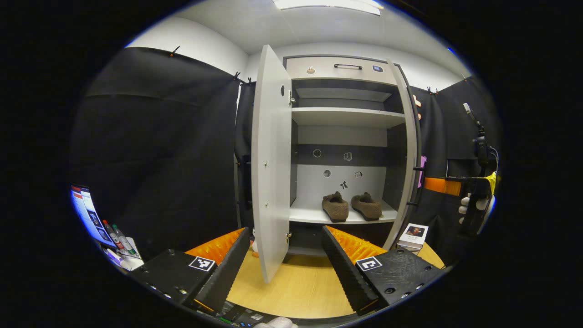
Say the depth of the grey shoe cabinet located at (346, 68). Roughly is fine. Tell me briefly.
Answer:
0.40 m or so.
Find the distance between the point at (375, 161) and the camera. Roughly is fine. Answer in a sentence.
Answer:
The camera is 0.67 m from the point at (375, 161).
Am I right that the point at (260, 191) is closer to the camera than the point at (334, 262), or not? Answer yes or no.
Answer:
no
How far does the point at (395, 255) lie from the point of view of this shot? Roughly is fine. Tell me briefly.
Answer:
0.06 m or so.
depth of the point at (273, 160)
Roughly is fine. Answer in a sentence.
Answer:
Its depth is about 0.32 m.
whats closer to the camera the point at (373, 174) or the point at (263, 203)
Answer in a sentence.
Answer:
I'd say the point at (263, 203).
